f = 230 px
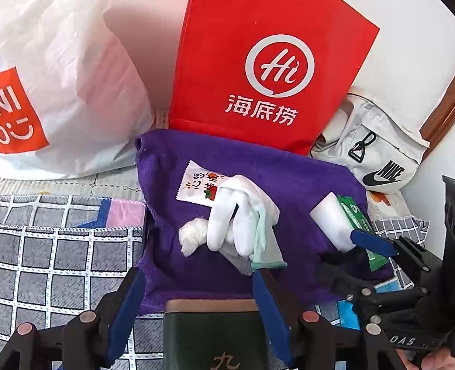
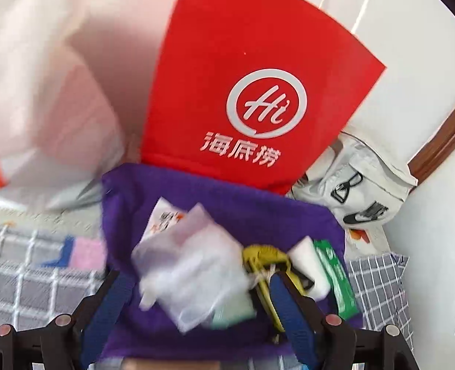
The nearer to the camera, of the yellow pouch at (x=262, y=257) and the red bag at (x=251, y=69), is the red bag.
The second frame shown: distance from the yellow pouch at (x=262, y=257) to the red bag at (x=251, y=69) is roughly 202 mm
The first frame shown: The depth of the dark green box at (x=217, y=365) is 118 mm.
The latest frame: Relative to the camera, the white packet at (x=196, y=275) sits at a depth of 195 mm.
